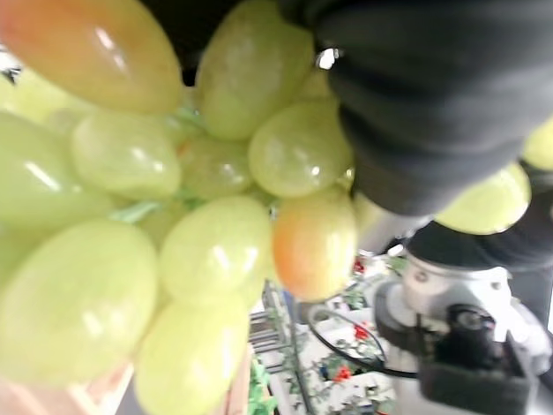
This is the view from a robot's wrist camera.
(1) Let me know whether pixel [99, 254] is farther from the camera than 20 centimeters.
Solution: no
